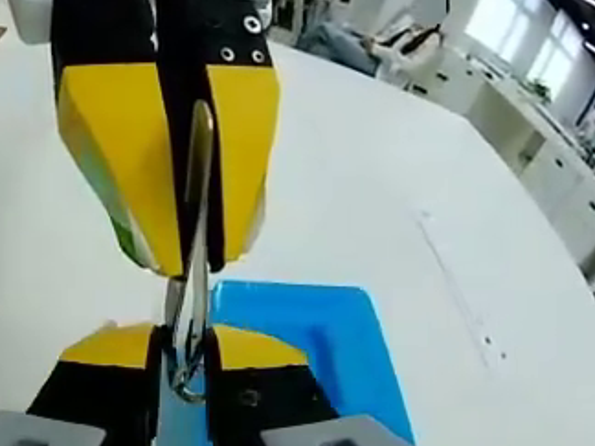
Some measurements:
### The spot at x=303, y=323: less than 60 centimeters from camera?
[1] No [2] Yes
2

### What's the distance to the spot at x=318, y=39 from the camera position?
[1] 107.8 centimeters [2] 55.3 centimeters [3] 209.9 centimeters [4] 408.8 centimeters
3

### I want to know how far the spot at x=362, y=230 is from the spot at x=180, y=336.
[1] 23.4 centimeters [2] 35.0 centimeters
2

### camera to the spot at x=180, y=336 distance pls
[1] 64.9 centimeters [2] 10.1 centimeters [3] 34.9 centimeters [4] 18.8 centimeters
2

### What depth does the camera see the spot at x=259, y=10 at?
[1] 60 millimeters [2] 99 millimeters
2

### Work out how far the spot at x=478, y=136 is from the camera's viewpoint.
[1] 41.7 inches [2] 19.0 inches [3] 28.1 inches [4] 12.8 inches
1

